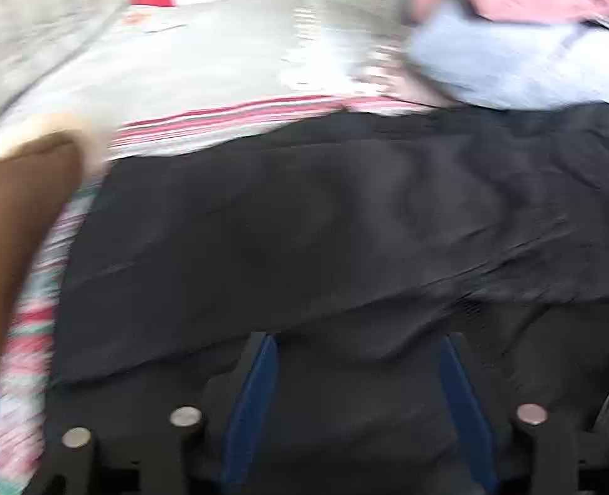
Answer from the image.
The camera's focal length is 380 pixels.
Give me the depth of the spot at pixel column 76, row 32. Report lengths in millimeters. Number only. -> 762
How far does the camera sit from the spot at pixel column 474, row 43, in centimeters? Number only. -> 36.8
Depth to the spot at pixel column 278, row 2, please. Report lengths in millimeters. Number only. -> 993
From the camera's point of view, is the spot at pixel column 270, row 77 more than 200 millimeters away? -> yes
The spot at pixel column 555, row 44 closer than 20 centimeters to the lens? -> no
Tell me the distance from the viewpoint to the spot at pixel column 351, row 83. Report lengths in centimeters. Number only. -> 51.7
